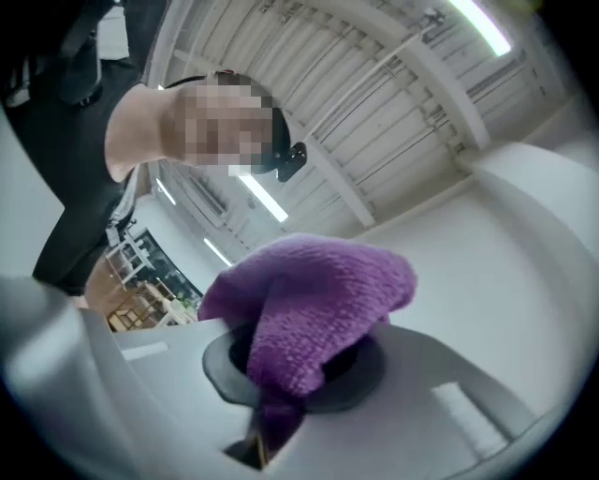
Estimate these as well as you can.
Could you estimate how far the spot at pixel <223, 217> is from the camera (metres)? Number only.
3.287
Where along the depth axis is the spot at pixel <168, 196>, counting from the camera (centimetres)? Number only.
376.7
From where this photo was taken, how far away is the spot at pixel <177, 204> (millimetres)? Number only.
4055
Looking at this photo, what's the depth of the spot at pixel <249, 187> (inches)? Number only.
70.6
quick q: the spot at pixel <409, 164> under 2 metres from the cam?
yes
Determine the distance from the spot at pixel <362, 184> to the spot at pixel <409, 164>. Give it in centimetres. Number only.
61.5
